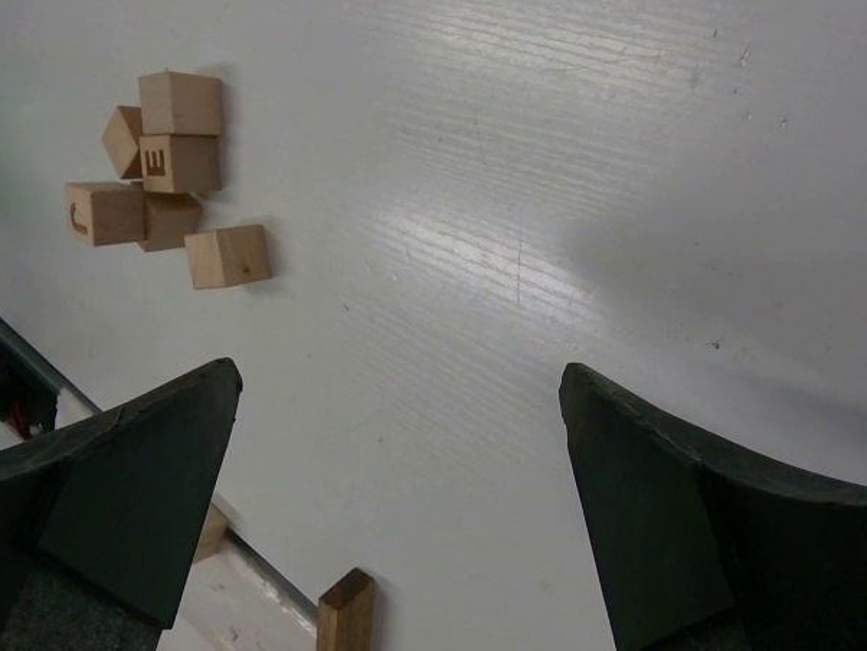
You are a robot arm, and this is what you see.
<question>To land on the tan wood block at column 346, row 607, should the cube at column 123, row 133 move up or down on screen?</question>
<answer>Down</answer>
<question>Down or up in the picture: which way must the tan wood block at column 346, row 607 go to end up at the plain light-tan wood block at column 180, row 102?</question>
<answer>Up</answer>
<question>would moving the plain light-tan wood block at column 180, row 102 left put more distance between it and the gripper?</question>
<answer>Yep</answer>
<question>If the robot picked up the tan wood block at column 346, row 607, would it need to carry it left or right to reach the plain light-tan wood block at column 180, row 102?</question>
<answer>Left</answer>
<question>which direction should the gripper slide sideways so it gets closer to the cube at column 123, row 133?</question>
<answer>Left</answer>
